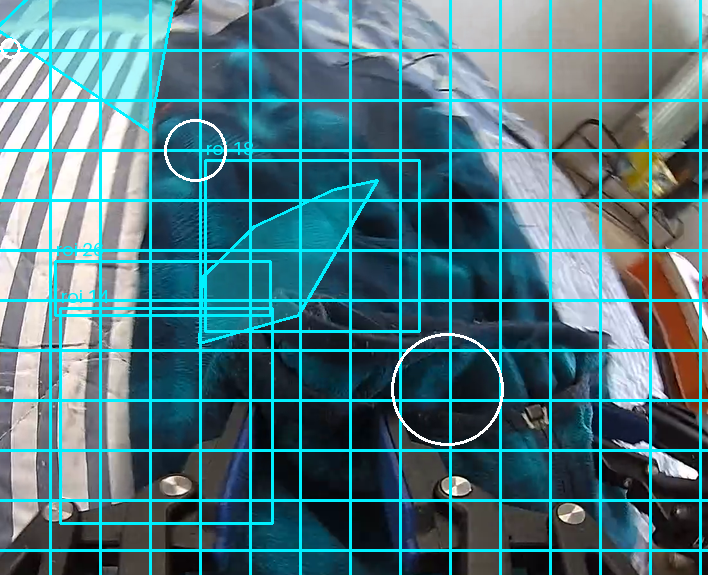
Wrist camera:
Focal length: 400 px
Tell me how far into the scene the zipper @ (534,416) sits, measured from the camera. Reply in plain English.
Somewhere near 16.4 centimeters.
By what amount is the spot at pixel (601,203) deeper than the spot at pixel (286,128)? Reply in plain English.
Depth difference is 201.0 centimeters.
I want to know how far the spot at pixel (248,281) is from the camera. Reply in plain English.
Close to 16.7 centimeters.
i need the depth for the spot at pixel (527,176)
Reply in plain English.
Approximately 53.2 centimeters.
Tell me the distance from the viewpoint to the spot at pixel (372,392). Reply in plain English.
Close to 11.4 centimeters.
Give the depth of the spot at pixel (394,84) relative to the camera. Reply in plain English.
Roughly 36.4 centimeters.
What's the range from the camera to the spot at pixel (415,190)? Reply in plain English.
24.6 centimeters or so.
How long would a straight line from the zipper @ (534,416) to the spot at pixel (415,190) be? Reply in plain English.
15.3 centimeters or so.
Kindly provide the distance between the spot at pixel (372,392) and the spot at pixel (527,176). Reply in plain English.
roughly 52.8 centimeters
